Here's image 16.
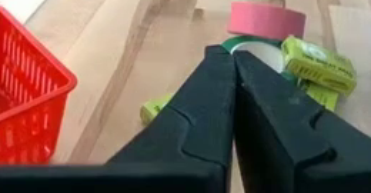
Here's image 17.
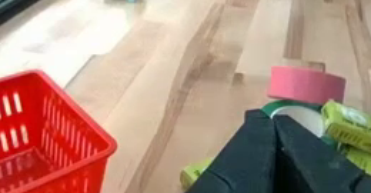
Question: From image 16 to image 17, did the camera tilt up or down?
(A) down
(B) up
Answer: B

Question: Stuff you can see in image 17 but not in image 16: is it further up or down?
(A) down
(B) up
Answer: B

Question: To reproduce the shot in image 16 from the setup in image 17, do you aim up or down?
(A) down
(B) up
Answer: A

